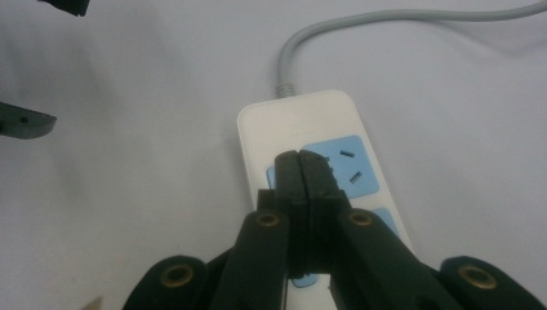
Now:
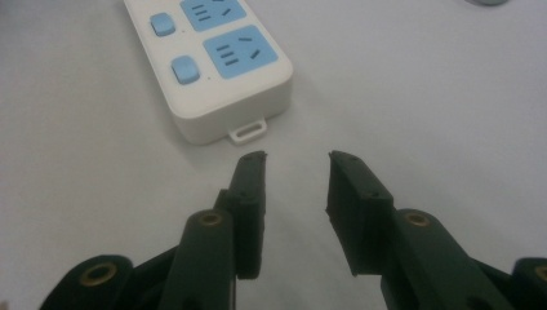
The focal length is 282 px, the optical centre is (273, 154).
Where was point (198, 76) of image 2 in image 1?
out of view
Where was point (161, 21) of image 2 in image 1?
hidden
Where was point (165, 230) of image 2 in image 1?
out of view
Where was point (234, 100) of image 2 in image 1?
out of view
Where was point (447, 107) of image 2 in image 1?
out of view
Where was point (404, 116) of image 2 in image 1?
out of view
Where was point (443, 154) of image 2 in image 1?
out of view
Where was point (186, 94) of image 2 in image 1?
out of view
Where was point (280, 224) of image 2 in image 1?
out of view
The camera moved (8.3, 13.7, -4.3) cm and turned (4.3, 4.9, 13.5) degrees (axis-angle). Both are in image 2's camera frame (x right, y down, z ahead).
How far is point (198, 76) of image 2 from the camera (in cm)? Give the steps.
Same point in image 1: out of view, so can't triangulate
Depth ~ 15.1 cm
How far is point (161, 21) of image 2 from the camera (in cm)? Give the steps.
Same point in image 1: hidden, so can't triangulate
Depth ~ 17.1 cm
